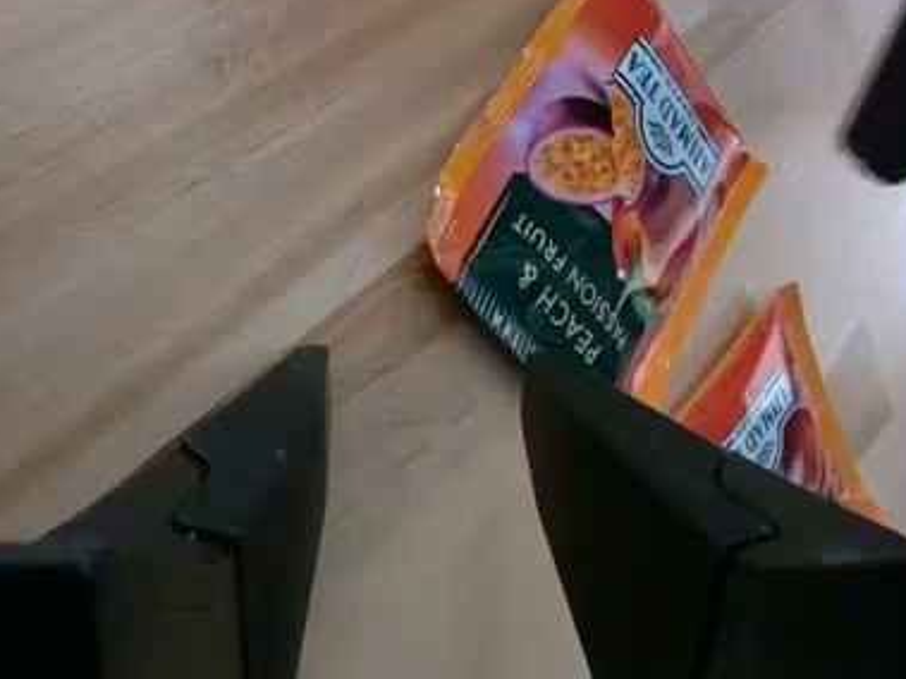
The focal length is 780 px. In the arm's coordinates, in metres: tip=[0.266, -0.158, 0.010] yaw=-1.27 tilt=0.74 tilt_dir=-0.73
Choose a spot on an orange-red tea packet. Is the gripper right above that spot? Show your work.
Orange-red tea packet: at (598, 178)
Spot straight below the gripper: (398, 382)
Gap right in the image: about 0.039 m
Gap up in the image: about 0.033 m
Image right, in the arm's axes = (cos(yaw), sin(yaw)) = (cos(-1.27), sin(-1.27)) = (0.296, -0.955)
Image up, in the arm's axes = (-sin(yaw), cos(yaw)) = (0.955, 0.296)
Move = gap right * image right + gap up * image up = 0.039 * (0.296, -0.955) + 0.033 * (0.955, 0.296) = (0.043, -0.027) m
New position = tip + move = (0.266, -0.158) + (0.043, -0.027) = (0.309, -0.185) m
Distance to move = sqrt(0.043^2 + (-0.027)^2) = 0.051 m
Lined up (within 0.02 m)? 0.051 >= 0.02, so no
